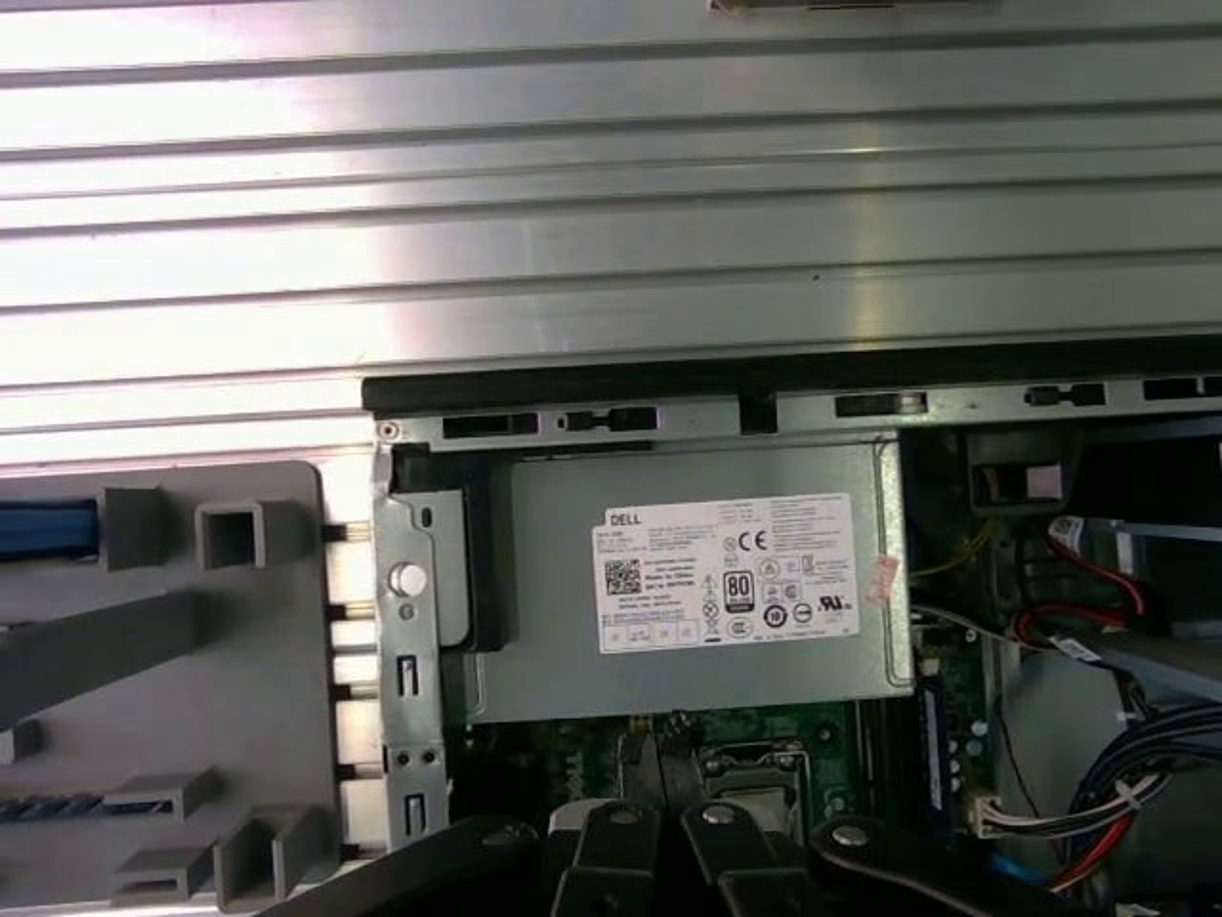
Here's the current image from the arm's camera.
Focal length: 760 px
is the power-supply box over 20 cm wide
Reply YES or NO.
NO
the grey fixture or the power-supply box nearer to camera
Pretty sure it's the power-supply box.
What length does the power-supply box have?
It's about 11.5 cm long.
